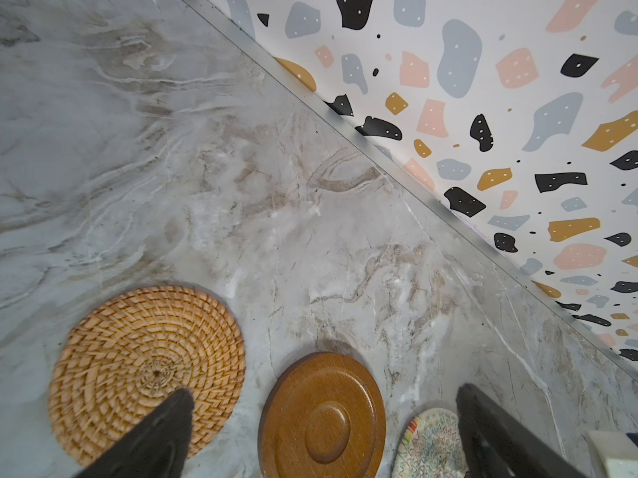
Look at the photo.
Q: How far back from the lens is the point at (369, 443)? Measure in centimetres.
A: Approximately 21.7 centimetres
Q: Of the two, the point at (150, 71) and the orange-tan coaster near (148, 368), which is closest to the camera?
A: The orange-tan coaster near (148, 368)
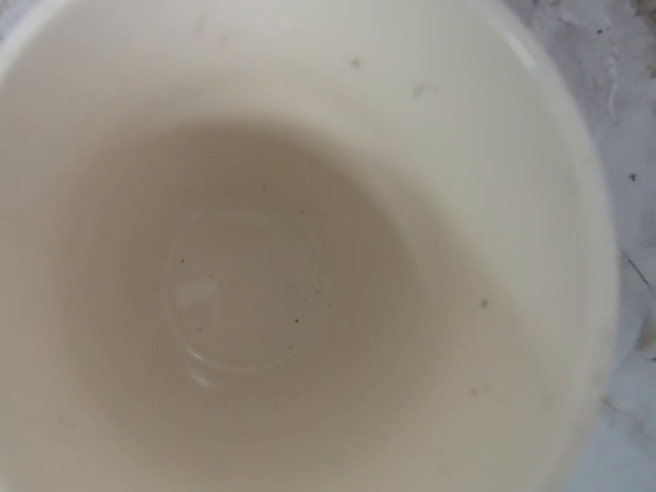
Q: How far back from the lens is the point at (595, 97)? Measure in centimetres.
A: Approximately 19.9 centimetres
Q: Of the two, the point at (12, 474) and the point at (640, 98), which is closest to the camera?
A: The point at (12, 474)
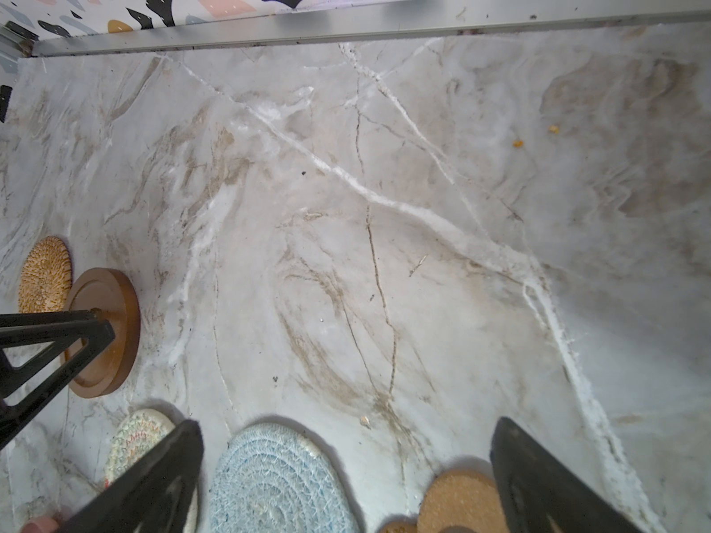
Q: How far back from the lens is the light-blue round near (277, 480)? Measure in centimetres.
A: Approximately 18.2 centimetres
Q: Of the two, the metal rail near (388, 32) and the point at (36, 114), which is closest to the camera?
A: The metal rail near (388, 32)
